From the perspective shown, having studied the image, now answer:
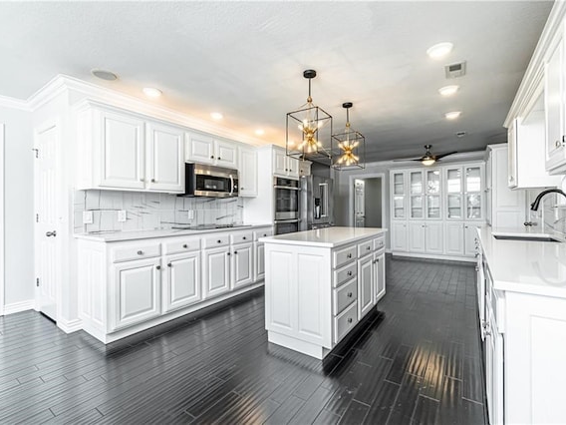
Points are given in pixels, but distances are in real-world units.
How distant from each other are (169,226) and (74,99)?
172 centimetres

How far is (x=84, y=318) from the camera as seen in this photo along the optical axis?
2.89 m

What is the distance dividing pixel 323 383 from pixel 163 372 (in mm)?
1152

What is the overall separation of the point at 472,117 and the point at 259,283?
3863 mm

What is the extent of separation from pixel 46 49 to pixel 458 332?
4.33 m

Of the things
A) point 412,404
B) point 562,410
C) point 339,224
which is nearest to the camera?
point 562,410

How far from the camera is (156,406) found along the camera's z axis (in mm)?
1786

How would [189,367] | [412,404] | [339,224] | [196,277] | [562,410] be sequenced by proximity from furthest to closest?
[339,224]
[196,277]
[189,367]
[412,404]
[562,410]

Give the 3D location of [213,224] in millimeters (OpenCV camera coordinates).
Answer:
(-1049, 189, 4473)

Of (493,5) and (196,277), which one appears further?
(196,277)

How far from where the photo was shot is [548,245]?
2.06 meters

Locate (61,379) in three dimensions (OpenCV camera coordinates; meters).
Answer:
(-1.55, 1.16, 2.06)

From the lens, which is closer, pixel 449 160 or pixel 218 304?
pixel 218 304

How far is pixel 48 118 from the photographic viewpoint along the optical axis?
10.4 feet

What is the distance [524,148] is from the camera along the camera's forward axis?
8.54 feet

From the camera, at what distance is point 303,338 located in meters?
2.44

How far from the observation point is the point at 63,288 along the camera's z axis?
294 centimetres

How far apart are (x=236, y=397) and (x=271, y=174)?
133 inches

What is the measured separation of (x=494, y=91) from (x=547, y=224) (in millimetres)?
1819

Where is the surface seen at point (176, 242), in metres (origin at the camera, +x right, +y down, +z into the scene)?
(-1.13, 0.32, 3.14)

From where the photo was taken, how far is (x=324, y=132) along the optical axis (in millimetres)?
4968

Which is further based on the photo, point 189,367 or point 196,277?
point 196,277

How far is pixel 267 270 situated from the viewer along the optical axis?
2.69m
